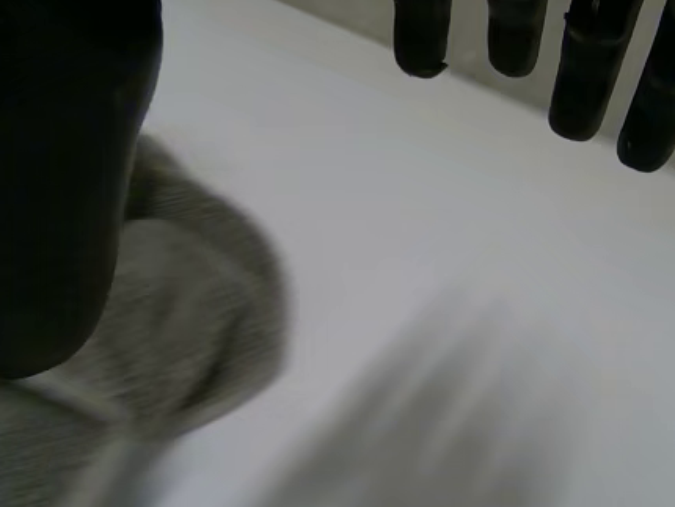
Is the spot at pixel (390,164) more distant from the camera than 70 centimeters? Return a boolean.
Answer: False
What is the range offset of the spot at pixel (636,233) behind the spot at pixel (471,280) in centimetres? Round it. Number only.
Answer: 10
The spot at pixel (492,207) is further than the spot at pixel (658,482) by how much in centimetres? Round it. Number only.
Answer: 22
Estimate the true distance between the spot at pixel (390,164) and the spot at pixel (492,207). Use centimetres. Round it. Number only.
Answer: 9
